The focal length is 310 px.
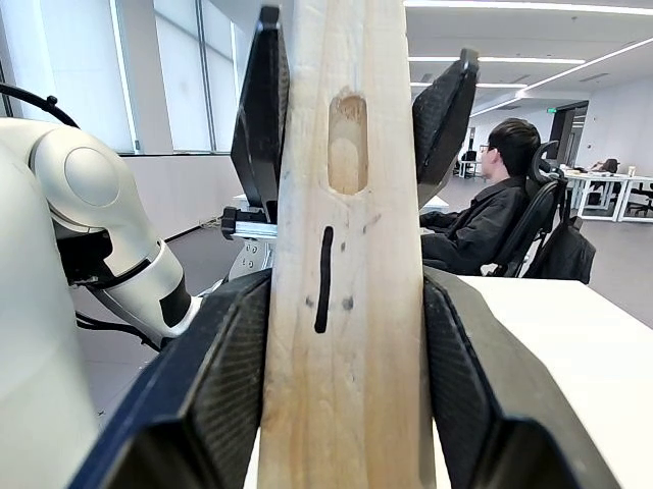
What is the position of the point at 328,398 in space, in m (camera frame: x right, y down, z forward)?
(-0.003, 0.033, 0.072)

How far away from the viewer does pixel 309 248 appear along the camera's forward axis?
0.265 feet

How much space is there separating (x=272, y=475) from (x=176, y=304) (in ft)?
0.954

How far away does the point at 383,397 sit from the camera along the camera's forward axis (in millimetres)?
73

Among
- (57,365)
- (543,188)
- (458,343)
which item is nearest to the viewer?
(458,343)

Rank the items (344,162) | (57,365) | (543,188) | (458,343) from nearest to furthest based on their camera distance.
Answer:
(458,343), (344,162), (57,365), (543,188)

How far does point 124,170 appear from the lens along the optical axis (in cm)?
25.7

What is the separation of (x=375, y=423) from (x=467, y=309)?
0.111 feet

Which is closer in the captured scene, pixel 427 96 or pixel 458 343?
pixel 458 343

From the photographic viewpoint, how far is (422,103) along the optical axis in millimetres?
91

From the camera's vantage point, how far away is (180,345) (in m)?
0.058

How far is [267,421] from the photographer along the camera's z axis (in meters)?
0.072

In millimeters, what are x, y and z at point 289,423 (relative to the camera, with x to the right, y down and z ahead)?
(-12, 38, 72)

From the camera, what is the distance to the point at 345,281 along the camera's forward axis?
79 mm

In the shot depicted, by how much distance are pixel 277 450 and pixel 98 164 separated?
264mm

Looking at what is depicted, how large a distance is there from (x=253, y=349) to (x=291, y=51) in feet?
0.289

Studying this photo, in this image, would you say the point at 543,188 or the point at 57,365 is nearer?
the point at 57,365

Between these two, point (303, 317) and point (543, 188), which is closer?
point (303, 317)

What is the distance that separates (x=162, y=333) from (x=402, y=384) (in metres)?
0.317

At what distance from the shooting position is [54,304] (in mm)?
219

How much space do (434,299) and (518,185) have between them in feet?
3.906

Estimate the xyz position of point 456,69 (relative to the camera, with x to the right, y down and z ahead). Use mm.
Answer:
(29, -48, 78)

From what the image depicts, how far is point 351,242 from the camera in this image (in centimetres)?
8.1
